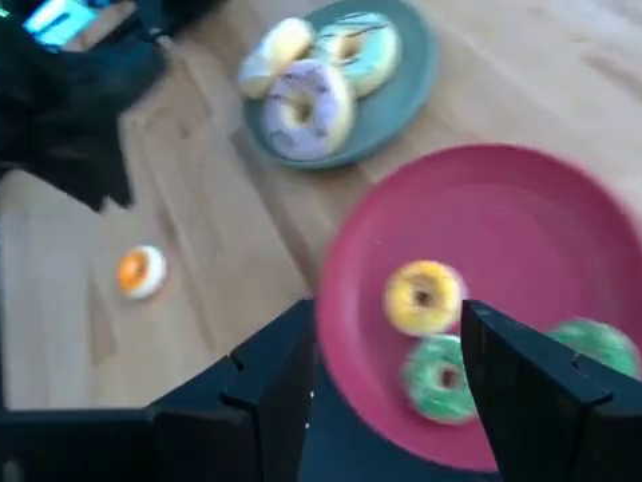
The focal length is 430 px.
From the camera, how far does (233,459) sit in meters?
0.053

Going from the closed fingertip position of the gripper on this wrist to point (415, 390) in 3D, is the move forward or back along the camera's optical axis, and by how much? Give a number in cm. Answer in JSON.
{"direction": "forward", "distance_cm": 14.8}

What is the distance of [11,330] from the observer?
1.579 ft

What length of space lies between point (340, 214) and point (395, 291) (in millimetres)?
94

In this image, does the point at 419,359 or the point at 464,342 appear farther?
the point at 419,359

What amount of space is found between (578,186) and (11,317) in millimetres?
559

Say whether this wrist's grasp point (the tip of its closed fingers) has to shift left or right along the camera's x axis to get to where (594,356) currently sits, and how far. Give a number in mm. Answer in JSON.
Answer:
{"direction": "right", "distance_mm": 121}

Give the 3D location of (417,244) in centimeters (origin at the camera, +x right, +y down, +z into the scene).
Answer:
(6.9, 0.2, 30.4)

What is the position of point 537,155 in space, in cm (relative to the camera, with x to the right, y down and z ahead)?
(13.9, -5.5, 26.9)

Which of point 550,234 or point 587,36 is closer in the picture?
point 550,234

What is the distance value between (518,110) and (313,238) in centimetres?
18.6

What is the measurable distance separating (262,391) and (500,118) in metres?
0.316

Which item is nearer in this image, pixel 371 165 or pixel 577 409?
pixel 577 409

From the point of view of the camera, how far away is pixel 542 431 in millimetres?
66

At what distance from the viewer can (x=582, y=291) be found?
24.6 centimetres

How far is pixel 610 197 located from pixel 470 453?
166 millimetres

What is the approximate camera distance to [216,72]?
19.72 inches

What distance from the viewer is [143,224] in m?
0.453

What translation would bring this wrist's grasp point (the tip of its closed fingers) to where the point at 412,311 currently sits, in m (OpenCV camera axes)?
(0.040, 0.025, 0.163)

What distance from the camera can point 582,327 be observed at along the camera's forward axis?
21.7 centimetres

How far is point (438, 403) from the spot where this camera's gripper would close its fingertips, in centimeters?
16.6

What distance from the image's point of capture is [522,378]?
0.072m

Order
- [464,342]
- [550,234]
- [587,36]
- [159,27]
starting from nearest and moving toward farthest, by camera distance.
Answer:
[464,342]
[550,234]
[587,36]
[159,27]

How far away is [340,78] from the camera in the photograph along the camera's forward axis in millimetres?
345

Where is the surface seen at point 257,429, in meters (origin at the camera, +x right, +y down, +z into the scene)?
(-0.009, 0.026, 0.061)

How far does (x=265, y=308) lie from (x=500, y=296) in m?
0.178

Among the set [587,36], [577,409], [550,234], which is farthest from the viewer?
[587,36]
